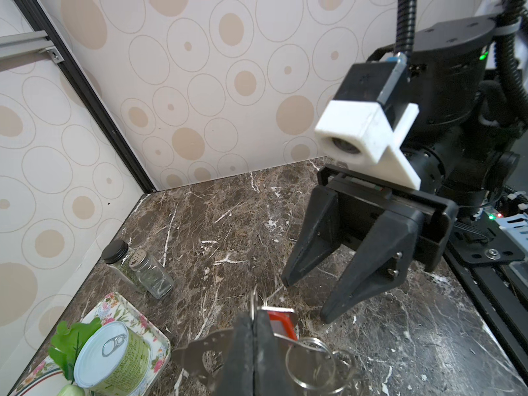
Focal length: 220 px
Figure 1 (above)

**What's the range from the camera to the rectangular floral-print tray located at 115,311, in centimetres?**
about 40.8 centimetres

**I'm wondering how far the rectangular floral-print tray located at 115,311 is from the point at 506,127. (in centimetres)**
about 59.7 centimetres

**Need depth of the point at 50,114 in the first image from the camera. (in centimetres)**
about 50.6 centimetres

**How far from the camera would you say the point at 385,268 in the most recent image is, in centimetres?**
about 17.0 centimetres

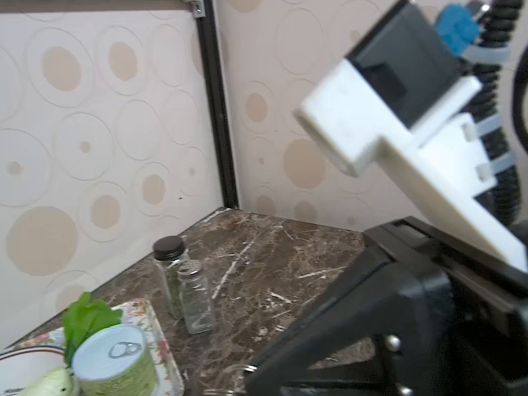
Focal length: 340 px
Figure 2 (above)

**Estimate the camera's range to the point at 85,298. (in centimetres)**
about 38.0 centimetres

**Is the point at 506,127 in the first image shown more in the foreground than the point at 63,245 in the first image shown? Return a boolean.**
true

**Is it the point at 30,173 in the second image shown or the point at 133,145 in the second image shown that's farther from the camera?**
the point at 133,145 in the second image shown

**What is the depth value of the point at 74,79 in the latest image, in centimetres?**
about 57.0 centimetres

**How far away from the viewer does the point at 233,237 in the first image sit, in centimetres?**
about 47.6 centimetres

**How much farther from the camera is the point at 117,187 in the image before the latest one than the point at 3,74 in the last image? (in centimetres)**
17.2 centimetres

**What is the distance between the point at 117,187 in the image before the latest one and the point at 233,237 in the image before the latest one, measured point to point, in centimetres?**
about 44.5 centimetres

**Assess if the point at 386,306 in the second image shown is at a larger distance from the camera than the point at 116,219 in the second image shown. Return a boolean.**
false

